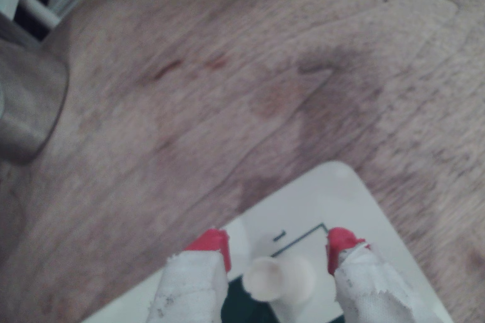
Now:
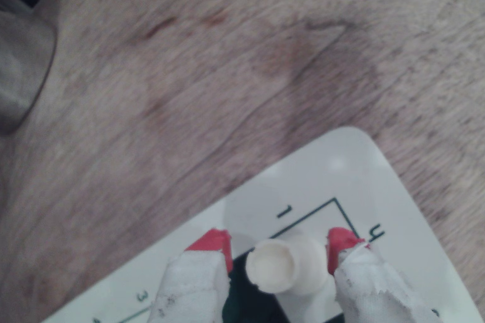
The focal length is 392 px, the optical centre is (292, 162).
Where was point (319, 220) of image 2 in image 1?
[308, 244]
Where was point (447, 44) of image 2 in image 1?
[424, 81]
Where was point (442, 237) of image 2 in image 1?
[417, 255]
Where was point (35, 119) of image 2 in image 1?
[51, 152]
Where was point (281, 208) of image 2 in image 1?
[276, 233]
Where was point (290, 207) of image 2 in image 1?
[284, 231]
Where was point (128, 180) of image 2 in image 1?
[142, 209]
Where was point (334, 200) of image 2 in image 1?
[322, 225]
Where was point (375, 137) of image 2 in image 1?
[357, 169]
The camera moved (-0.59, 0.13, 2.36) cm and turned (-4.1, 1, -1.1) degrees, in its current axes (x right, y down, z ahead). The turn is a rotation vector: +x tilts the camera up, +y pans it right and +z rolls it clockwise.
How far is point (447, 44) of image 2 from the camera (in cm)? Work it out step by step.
In image 1: (424, 81)
Lens distortion: too large to triangulate
Depth by eye ≈ 14.9 cm
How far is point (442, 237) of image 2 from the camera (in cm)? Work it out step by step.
In image 1: (417, 255)
Lens distortion: too large to triangulate
Depth by eye ≈ 13.1 cm
